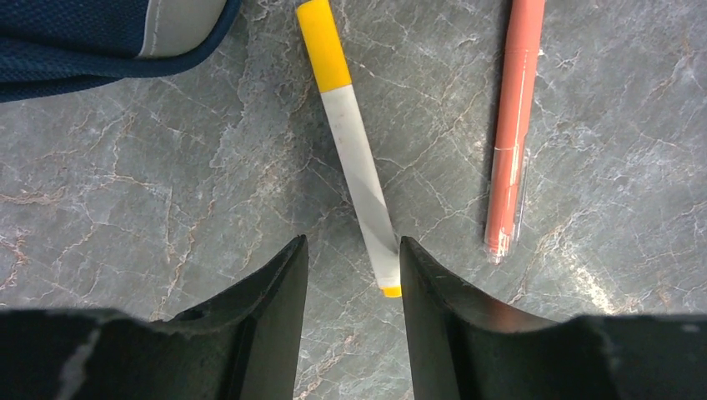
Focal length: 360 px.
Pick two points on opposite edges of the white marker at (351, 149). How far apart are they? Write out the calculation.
Physical size ≈ 1.2 cm
Endpoints: (339, 153), (368, 144)
Size in pixels = √((368 − 339)² + (153 − 144)²) = 30 px
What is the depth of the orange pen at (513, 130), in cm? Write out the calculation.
Physical size ≈ 1.1 cm
Endpoints: (496, 129), (526, 132)
Size in pixels = √((526 − 496)² + (132 − 129)²) = 30 px
Distance from the camera = focal length × physical size / size in pixels = 360 × 1.1 / 30 = 13.2 cm
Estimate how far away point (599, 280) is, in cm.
17.2
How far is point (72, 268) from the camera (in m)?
0.17
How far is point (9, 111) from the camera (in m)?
0.14
